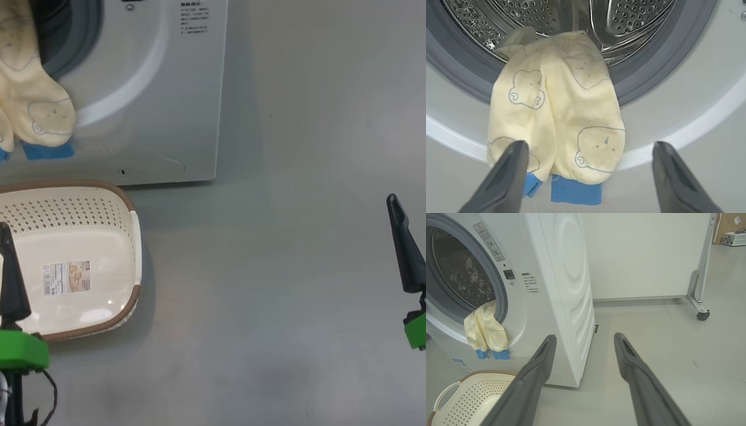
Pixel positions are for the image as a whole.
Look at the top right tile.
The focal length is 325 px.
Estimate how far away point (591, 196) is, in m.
0.403
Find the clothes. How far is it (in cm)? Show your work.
Pixel: (557, 118)
Edge pixels: (491, 103), (619, 109)
Span in pixels = √((619 − 491)² + (109 − 103)²) = 128 px
Actual span ≈ 14.3 cm
Distance = focal length × actual span ÷ span in pixels = 325 × 14.3 ÷ 128 = 36.3 cm
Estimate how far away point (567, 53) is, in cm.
38.5
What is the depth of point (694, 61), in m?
0.331
